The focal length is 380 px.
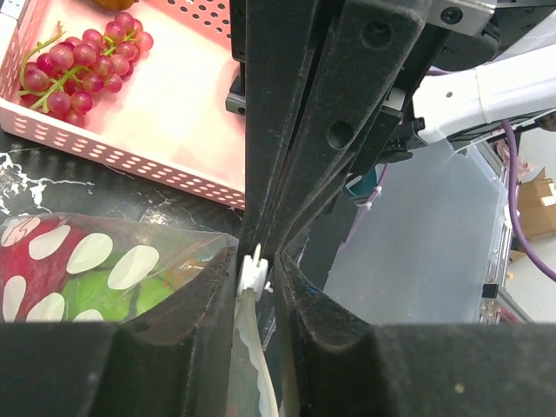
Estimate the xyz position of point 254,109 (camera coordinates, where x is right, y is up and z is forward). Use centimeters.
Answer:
(-0.8, 3.4, 12.8)

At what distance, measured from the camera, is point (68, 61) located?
297 mm

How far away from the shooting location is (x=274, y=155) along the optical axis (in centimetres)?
13.2

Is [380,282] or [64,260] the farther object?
[380,282]

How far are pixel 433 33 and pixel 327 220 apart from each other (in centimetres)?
40.0

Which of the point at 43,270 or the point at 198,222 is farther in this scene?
the point at 198,222

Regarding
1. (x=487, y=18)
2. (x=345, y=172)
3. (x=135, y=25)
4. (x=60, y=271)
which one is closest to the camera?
(x=487, y=18)

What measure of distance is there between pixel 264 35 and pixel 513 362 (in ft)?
0.347

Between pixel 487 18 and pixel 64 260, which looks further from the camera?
pixel 64 260

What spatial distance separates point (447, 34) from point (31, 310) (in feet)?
0.790

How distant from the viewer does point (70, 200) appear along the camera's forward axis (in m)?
0.330

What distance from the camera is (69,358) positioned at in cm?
3.0

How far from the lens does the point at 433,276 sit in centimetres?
66.4

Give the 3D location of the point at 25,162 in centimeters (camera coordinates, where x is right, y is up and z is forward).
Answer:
(-21.9, 4.0, 31.2)

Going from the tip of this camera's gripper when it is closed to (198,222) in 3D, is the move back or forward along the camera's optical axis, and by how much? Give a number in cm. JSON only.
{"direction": "forward", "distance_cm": 25.7}

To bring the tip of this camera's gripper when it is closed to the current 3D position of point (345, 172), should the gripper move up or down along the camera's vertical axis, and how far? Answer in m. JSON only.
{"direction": "up", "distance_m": 0.035}

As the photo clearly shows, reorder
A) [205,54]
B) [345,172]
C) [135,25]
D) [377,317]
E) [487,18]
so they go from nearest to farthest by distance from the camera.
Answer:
[487,18] → [345,172] → [135,25] → [205,54] → [377,317]

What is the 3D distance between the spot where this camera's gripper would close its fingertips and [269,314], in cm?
31.4

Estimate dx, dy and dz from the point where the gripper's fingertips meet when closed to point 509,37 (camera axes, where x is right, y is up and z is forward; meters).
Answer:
(0.143, 0.118, 0.073)

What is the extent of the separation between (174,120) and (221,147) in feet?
0.200

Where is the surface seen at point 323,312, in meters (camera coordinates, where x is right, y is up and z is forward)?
(0.010, -0.023, 0.085)

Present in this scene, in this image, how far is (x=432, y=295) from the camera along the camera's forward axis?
65.3 centimetres

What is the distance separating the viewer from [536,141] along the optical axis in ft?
7.990

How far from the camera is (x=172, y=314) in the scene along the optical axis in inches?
3.18

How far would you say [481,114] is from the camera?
389 millimetres

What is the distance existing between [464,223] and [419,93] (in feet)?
1.413

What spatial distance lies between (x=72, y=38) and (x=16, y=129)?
9.3cm
